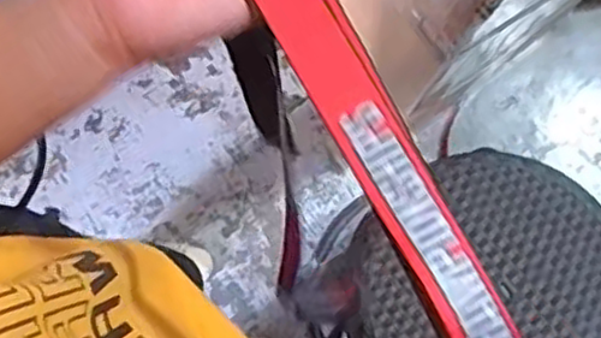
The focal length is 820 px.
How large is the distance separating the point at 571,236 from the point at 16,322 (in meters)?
0.752

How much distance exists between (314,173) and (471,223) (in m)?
0.471

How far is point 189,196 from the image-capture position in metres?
1.349

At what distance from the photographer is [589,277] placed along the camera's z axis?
913 millimetres

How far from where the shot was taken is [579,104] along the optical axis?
142.6 cm

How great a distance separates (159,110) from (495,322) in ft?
3.627

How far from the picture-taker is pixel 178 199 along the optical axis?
134.7 cm

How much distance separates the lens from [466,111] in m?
1.408

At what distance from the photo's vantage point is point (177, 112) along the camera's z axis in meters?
1.367

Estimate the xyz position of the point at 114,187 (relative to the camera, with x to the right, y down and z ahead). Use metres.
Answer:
(-0.304, 0.028, 1.345)

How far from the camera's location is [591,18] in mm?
1461

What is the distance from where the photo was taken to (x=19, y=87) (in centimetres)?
32.0

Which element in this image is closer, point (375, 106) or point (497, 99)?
point (375, 106)

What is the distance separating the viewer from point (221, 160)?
1.365 m

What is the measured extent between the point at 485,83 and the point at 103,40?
1.186m

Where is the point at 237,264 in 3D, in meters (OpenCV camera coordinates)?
(-0.102, 0.150, 1.336)

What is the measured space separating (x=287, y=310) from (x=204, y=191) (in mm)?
232

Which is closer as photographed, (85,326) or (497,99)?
(85,326)

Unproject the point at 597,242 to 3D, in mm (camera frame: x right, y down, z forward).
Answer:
(322, 77, 921)

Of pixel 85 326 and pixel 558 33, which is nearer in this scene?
pixel 85 326

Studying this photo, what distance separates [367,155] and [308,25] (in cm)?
6.2
